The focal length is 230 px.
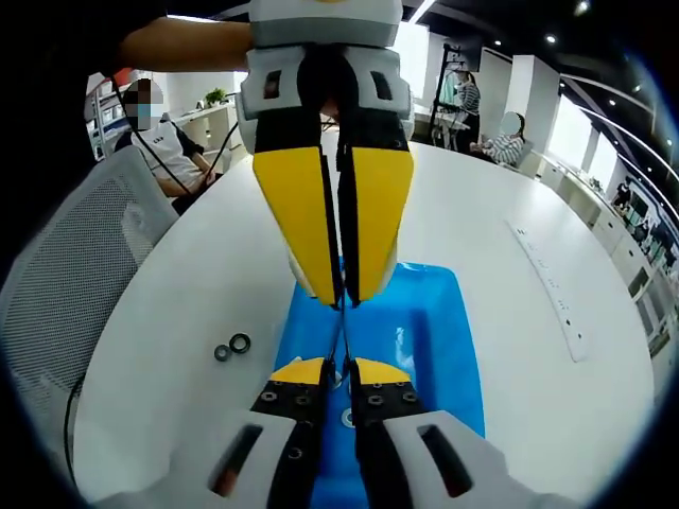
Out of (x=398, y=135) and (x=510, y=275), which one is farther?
(x=510, y=275)

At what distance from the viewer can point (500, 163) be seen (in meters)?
1.48

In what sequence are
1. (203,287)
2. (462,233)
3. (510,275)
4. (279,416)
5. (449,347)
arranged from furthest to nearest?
(462,233), (510,275), (203,287), (449,347), (279,416)

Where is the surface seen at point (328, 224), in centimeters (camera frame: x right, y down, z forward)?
(-0.4, -0.9, 6.0)

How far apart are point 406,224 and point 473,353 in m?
0.22

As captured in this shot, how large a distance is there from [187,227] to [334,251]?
12.20 inches

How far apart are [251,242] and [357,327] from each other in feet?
0.53

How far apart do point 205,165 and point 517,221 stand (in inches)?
44.54

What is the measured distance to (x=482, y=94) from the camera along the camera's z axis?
2.60 meters

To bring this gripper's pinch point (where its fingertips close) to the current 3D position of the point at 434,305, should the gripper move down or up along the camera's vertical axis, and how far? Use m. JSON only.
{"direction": "up", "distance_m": 0.021}

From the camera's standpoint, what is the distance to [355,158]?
0.208 ft

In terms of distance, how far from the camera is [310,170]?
0.06 meters

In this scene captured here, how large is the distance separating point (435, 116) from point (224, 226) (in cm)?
208.1

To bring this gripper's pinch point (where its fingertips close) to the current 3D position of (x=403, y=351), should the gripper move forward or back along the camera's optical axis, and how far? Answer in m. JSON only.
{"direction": "forward", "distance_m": 0.043}

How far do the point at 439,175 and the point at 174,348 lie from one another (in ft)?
1.83

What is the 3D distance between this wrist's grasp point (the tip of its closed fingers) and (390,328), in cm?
7.0

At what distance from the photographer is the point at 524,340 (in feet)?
0.56

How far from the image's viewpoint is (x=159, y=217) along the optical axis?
10.27 inches

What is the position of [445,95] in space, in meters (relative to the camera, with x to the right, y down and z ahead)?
(0.826, -1.298, 1.295)

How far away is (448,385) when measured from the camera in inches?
5.03

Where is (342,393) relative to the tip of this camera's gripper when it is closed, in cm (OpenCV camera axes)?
(-0.4, 3.6, 1.5)

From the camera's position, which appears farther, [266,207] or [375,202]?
[266,207]

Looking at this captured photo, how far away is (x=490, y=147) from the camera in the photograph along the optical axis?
1603 millimetres

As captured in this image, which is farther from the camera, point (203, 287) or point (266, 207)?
point (266, 207)

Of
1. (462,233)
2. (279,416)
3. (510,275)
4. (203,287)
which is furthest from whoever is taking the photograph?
(462,233)

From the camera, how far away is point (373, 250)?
0.06 metres

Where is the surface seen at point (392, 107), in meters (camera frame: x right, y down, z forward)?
(0.020, -0.059, 0.071)
